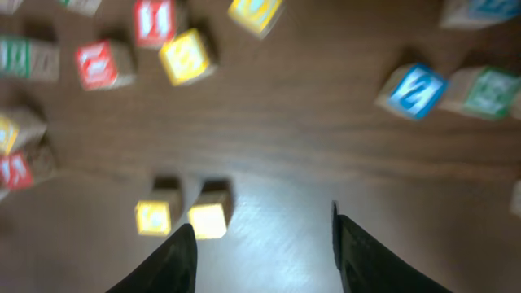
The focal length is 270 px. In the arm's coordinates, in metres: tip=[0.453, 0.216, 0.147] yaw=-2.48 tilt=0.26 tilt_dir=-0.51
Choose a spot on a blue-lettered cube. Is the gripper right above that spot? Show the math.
Blue-lettered cube: pixel (469, 15)
Spot straight below the gripper: (275, 151)
Offset right in the picture: about 0.135 m
Offset up in the picture: about 0.108 m
Picture right, in the arm's axes = (cos(yaw), sin(yaw)) = (cos(-2.48), sin(-2.48)) = (-0.789, -0.614)
Picture up, in the arm's axes = (-sin(yaw), cos(yaw)) = (0.614, -0.789)
Move = offset right * picture right + offset up * picture up = 0.135 * (-0.789, -0.614) + 0.108 * (0.614, -0.789) = (-0.040, -0.168) m
New position = tip + move = (0.453, 0.216) + (-0.040, -0.168) = (0.413, 0.048) m
Distance to move = sqrt((-0.040)^2 + (-0.168)^2) = 0.173 m
Lined up (within 0.02 m)? 0.173 >= 0.02, so no
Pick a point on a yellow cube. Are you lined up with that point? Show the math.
Yellow cube: pixel (183, 55)
Spot straight below the gripper: (275, 151)
Offset right in the picture: about -0.072 m
Offset up in the picture: about 0.082 m
Picture right, in the arm's axes = (cos(yaw), sin(yaw)) = (cos(-2.48), sin(-2.48)) = (-0.789, -0.614)
Picture up, in the arm's axes = (-sin(yaw), cos(yaw)) = (0.614, -0.789)
Move = offset right * picture right + offset up * picture up = -0.072 * (-0.789, -0.614) + 0.082 * (0.614, -0.789) = (0.107, -0.020) m
New position = tip + move = (0.453, 0.216) + (0.107, -0.020) = (0.560, 0.196) m
Distance to move = sqrt(0.107^2 + (-0.020)^2) = 0.109 m
Lined up (within 0.02 m)? 0.109 >= 0.02, so no
